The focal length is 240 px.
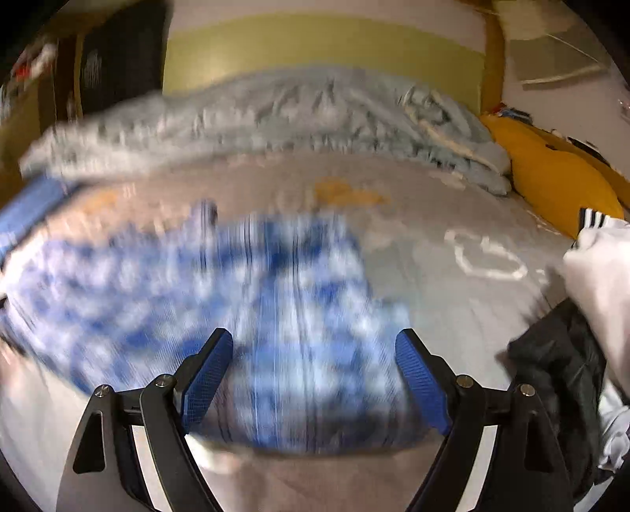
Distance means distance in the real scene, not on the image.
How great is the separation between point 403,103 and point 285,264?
68.5 cm

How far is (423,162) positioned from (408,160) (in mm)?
50

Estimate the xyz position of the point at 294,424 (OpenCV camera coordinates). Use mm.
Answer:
(-10, 79, 102)

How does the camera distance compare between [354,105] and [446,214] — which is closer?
[446,214]

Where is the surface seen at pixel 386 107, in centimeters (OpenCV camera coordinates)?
(22.5, -49.6, 61.9)

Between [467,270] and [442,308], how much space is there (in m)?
0.08

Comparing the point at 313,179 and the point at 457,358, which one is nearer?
the point at 457,358

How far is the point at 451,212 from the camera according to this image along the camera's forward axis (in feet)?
1.22

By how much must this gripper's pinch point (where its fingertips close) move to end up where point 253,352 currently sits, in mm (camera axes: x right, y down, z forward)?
(-37, 15, 6)

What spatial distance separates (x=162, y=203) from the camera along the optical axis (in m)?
0.40

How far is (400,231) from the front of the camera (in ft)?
1.04

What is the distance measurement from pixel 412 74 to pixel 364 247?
3.227 ft

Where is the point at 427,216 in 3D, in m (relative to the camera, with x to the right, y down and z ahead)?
(0.182, -0.080, 0.356)

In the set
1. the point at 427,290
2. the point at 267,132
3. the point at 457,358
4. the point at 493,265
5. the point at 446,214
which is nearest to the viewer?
the point at 457,358

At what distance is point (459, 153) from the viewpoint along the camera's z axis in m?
0.56

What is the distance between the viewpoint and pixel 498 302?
208 mm

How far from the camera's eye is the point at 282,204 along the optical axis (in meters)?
0.37

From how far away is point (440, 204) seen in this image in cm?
39.4

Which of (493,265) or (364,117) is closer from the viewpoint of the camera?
(493,265)

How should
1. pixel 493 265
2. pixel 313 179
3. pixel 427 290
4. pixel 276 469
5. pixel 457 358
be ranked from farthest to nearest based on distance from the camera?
pixel 313 179
pixel 493 265
pixel 427 290
pixel 457 358
pixel 276 469

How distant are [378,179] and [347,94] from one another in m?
0.40

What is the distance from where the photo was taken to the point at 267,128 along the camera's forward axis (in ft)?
1.90

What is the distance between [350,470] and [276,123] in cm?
71.5

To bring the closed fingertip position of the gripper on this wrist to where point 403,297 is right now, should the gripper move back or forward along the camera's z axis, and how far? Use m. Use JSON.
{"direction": "forward", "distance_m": 0.093}

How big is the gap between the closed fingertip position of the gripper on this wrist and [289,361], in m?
0.02

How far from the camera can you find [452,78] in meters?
0.72

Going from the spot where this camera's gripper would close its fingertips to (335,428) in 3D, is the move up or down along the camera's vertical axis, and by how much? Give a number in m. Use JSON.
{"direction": "down", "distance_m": 0.045}
